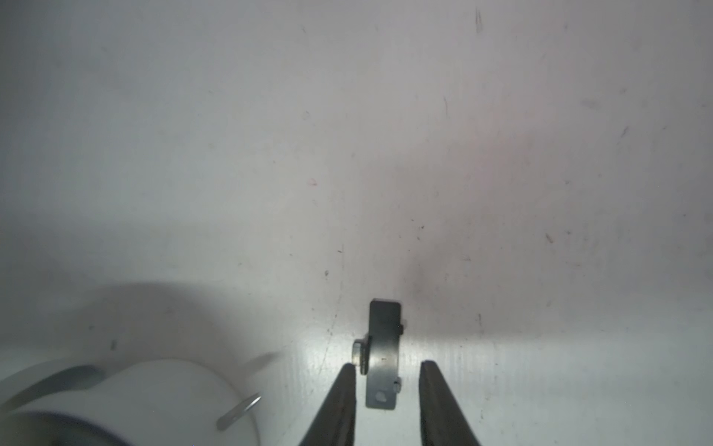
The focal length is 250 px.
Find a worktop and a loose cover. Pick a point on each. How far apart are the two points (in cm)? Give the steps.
Worktop: pixel (540, 193), depth ≈ 12.2 cm
Loose cover: pixel (381, 346), depth ≈ 13.1 cm
Difference in the image plane ≈ 10.7 cm
Depth difference = 13.1 - 12.2 = 0.9 cm
Straight-line distance = √(difference in the image plane² + depth difference²) = √(10.7² + 0.9²) = 10.7 cm
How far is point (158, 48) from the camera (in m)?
0.134
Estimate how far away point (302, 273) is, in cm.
13.3
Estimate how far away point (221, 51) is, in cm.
13.2
